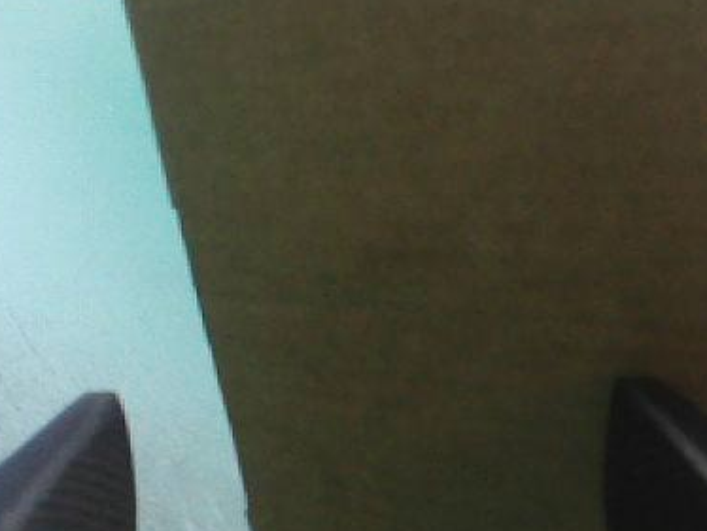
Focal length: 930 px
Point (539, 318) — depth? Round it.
The distance from the camera to point (539, 318) is 13 centimeters.
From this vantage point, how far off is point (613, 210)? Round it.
In this image, the depth of point (613, 210) is roughly 12 centimeters.
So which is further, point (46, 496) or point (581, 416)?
When point (46, 496) and point (581, 416) are compared by camera distance, the farther is point (581, 416).
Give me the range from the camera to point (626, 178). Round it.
The estimated depth of point (626, 178) from the camera is 11 centimeters.
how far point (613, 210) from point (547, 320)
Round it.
A straight line from point (613, 210) to point (547, 320) would be 2 centimeters long.
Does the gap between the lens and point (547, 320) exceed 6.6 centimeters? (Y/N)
Y.
